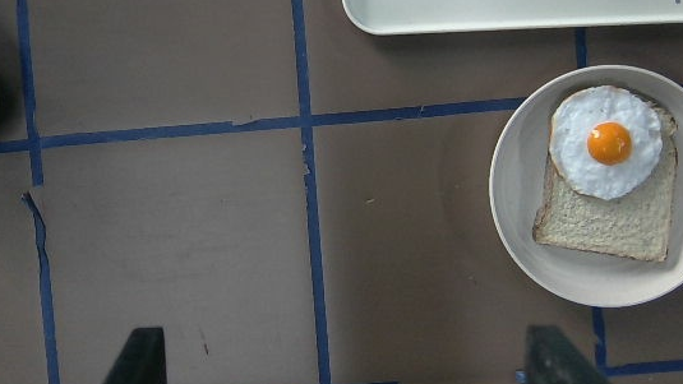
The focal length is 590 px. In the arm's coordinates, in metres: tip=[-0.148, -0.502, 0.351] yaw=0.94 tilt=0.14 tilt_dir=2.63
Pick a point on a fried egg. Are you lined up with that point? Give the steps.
Fried egg: at (604, 140)
Spot straight below the gripper: (319, 205)
Gap right in the picture ≈ 0.228 m
Gap up in the picture ≈ 0.053 m
Picture right, in the arm's axes = (cos(yaw), sin(yaw)) = (cos(0.94), sin(0.94)) = (0.590, 0.808)
Picture up, in the arm's axes = (-sin(yaw), cos(yaw)) = (-0.808, 0.590)
Move = gap right × picture right + gap up × picture up = 0.228 × (0.590, 0.808) + 0.053 × (-0.808, 0.590) = (0.092, 0.215) m
Goal = tip + move = (-0.148, -0.502) + (0.092, 0.215) = (-0.056, -0.287) m
Length of the move = √(0.092² + 0.215²) = 0.234 m
Lined up (within 0.02 m)? 0.234 ≥ 0.02, so no
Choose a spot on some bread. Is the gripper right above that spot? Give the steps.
Bread: at (630, 226)
Spot straight below the gripper: (319, 205)
Gap right in the picture ≈ 0.257 m
Gap up in the picture ≈ -0.019 m
Picture right, in the arm's axes = (cos(yaw), sin(yaw)) = (cos(0.94), sin(0.94)) = (0.590, 0.808)
Picture up, in the arm's axes = (-sin(yaw), cos(yaw)) = (-0.808, 0.590)
Move = gap right × picture right + gap up × picture up = 0.257 × (0.590, 0.808) + (-0.019) × (-0.808, 0.590) = (0.167, 0.196) m
Goal = tip + move = (-0.148, -0.502) + (0.167, 0.196) = (0.019, -0.306) m
Length of the move = √(0.167² + 0.196²) = 0.257 m
Lined up (within 0.02 m)? 0.257 ≥ 0.02, so no
